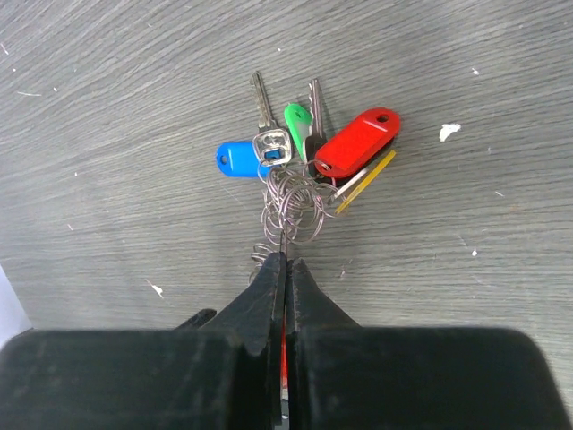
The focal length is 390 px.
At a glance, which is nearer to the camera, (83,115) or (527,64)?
(527,64)

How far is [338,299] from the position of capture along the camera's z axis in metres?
0.249

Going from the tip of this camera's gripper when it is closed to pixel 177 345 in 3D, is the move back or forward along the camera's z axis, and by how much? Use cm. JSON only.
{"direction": "back", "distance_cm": 11.6}

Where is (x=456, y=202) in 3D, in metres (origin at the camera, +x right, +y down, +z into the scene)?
(0.084, -0.006, 0.189)

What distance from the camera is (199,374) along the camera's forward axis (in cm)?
3.1

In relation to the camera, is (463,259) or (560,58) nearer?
(560,58)

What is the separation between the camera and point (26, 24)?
310mm

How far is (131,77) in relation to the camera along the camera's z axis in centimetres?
27.2

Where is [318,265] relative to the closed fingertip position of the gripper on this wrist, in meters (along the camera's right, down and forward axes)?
(0.020, 0.012, 0.098)

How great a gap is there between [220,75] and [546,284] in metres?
0.208

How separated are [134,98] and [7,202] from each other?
0.912 ft

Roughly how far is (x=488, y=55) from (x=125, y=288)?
0.356 meters

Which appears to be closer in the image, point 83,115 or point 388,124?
point 388,124

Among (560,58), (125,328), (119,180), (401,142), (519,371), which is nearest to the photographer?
(519,371)

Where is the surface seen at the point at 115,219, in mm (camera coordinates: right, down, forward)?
(-152, 4, 347)

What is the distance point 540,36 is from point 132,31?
0.234 metres

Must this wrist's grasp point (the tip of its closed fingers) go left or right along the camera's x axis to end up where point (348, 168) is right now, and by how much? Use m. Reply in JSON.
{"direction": "right", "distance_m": 0.027}

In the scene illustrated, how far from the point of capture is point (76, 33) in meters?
0.285

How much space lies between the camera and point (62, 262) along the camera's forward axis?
1.412 feet

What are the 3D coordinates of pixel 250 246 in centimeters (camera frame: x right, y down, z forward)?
(-2.5, 2.2, 27.2)

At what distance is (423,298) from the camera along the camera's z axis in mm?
217

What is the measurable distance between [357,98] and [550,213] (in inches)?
4.09

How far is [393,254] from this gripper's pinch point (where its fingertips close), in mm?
91

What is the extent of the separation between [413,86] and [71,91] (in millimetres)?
269

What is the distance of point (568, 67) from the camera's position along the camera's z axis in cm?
14.8

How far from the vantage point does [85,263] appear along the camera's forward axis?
0.404 meters

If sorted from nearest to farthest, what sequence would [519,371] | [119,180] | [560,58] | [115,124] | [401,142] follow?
[519,371], [560,58], [401,142], [115,124], [119,180]
